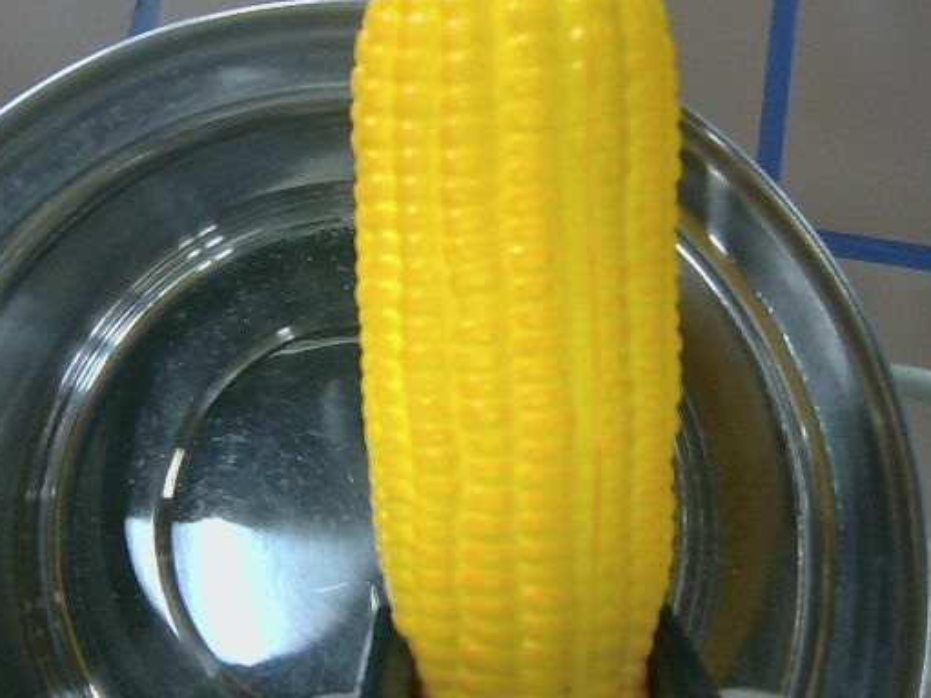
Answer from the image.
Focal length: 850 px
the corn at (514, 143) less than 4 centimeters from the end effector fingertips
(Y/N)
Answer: N
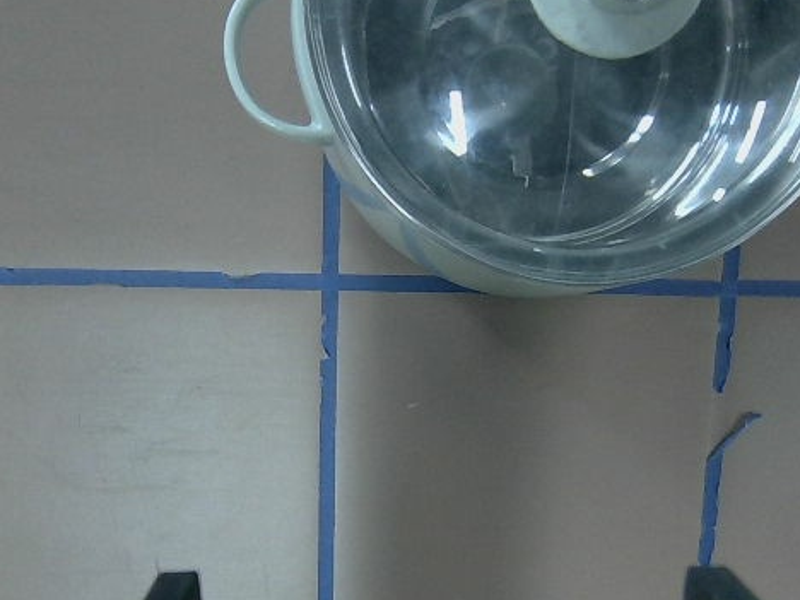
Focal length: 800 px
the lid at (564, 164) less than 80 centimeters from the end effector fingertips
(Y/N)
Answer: Y
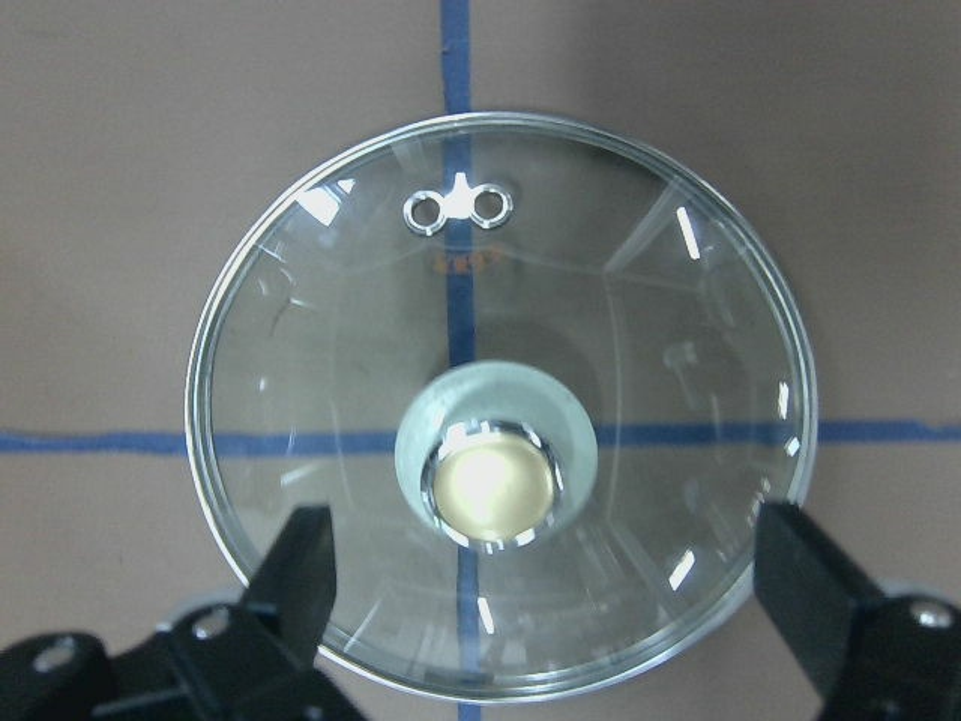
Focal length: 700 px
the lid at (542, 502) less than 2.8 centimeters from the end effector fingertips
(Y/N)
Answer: N
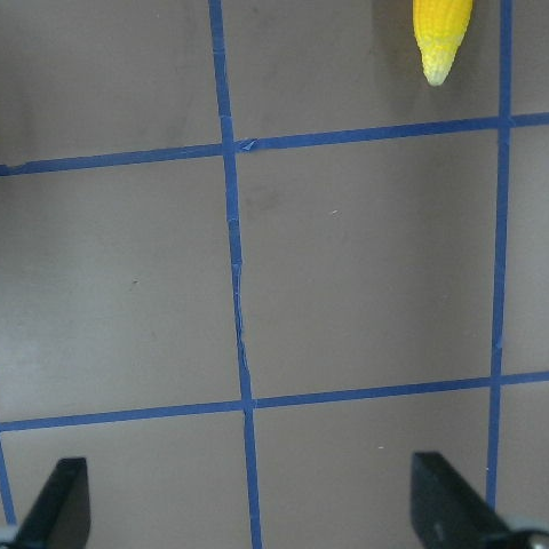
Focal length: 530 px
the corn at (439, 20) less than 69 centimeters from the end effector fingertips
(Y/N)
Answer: Y
